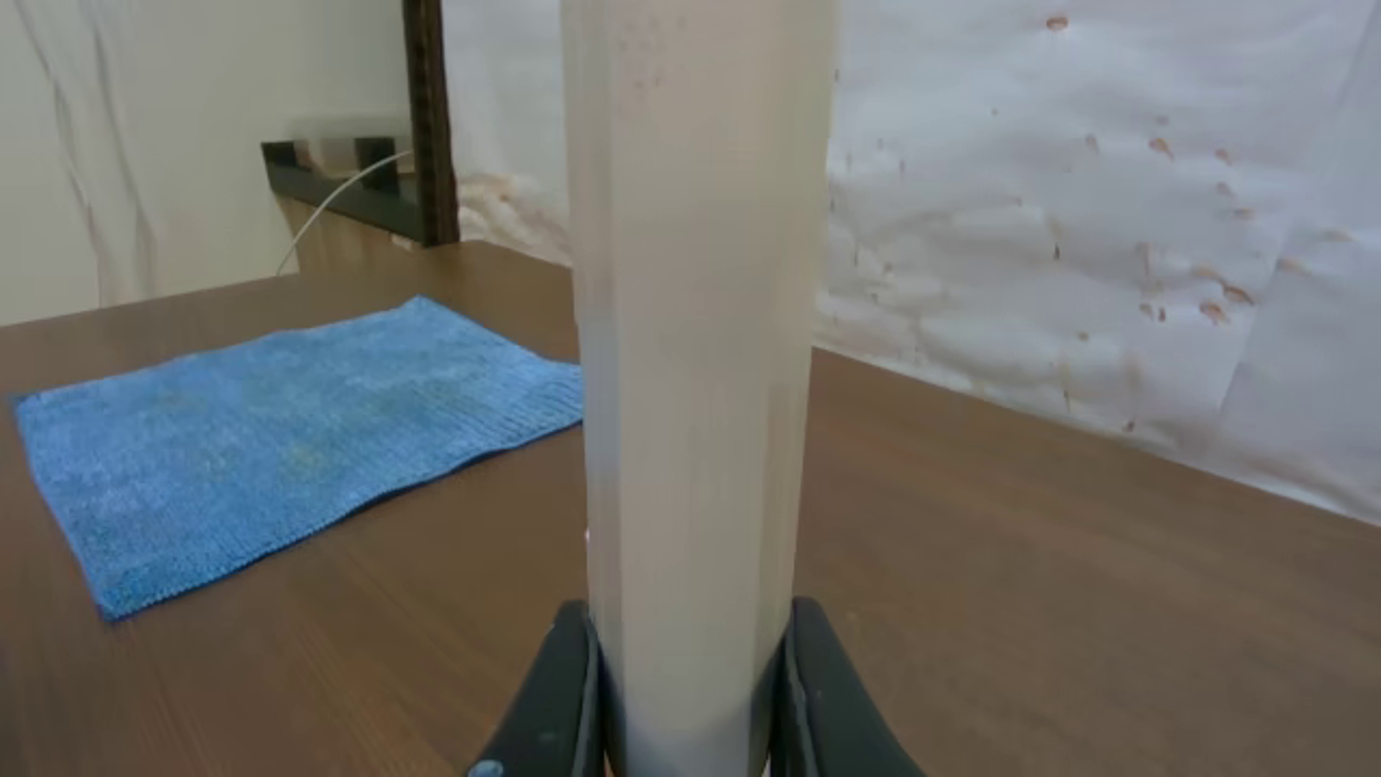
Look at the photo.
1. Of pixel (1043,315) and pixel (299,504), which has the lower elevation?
pixel (299,504)
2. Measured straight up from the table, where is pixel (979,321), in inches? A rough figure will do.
2
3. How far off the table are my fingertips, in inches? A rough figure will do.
6
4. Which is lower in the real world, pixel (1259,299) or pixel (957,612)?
pixel (957,612)
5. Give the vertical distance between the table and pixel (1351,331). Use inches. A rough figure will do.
4
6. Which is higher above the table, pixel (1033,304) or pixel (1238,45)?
pixel (1238,45)
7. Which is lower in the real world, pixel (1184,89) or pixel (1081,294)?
pixel (1081,294)
